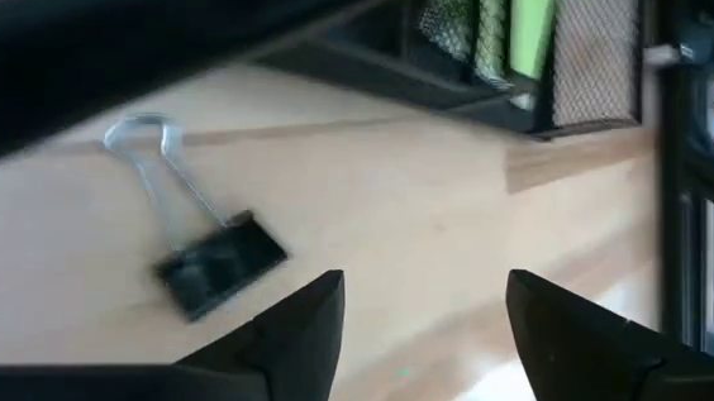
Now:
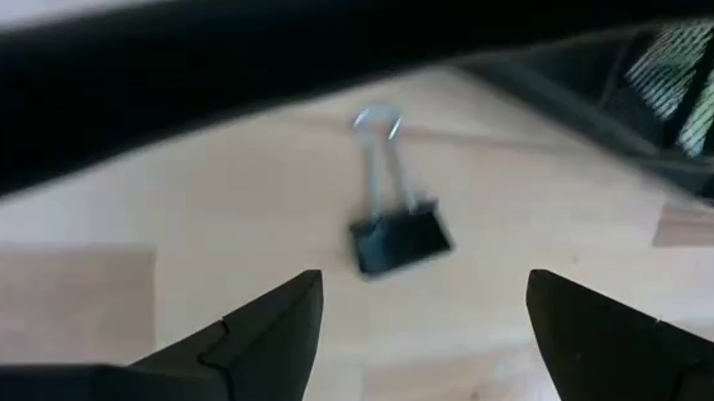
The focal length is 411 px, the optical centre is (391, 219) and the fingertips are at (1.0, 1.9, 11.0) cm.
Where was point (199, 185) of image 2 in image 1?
out of view
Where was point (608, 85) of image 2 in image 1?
[404, 41]
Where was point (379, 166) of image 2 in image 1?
[165, 187]
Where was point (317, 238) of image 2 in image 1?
[115, 293]
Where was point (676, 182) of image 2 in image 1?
[501, 127]
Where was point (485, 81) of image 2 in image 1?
[270, 69]
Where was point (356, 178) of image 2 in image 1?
[139, 208]
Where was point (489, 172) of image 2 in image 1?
[307, 163]
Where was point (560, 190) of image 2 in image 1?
[393, 162]
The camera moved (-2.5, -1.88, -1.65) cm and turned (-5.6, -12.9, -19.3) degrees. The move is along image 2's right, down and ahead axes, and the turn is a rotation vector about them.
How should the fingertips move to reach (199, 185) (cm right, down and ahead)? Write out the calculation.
Same point in image 1: out of view, so can't triangulate
Estimated depth ≈ 12.1 cm
Right of the camera = (x - centre x) × depth / focal length = (199 - 391) × 12.1 / 411 = -5.7 cm
Down from the camera = (y - centre y) × depth / focal length = (185 - 219) × 12.1 / 411 = -1.0 cm
From the fingertips = (right, down, depth) - fingertips = (-5.7, -1.0, 12.1) - (1.0, 1.9, 11.0) = (-6.7, -2.9, 1.1) cm
If I closed now, would that point be between the fingertips? no
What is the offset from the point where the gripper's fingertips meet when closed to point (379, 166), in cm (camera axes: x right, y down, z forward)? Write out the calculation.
Same point in image 1: (165, 187)
Lens distortion: small
Corrected for the turn = (165, 187) rotated by (5.6, 12.9, 19.3) degrees = (297, 98)
Shift in x = 297 - 379 = -82 px
Pixels from centre = 297 - 391 = -94 px
Depth = (focal length × move right - pixels from centre × move ahead) / shift = (411 × (-2.5) - (-94) × (-1.65)) / (-82) = (-1027.5 - 155.1) / (-82) = -1182.6 / (-82) = 14.4 cm
Right of the camera = (x - centre x) × depth / focal length = (379 - 391) × 14.4 / 411 = -0.4 cm
Down from the camera = (y - centre y) × depth / focal length = (166 - 219) × 14.4 / 411 = -1.9 cm
From the fingertips = (right, down, depth) - fingertips = (-0.4, -1.9, 14.4) - (1.0, 1.9, 11.0) = (-1.4, -3.8, 3.4) cm
If I closed now, would that point be between the fingertips? no
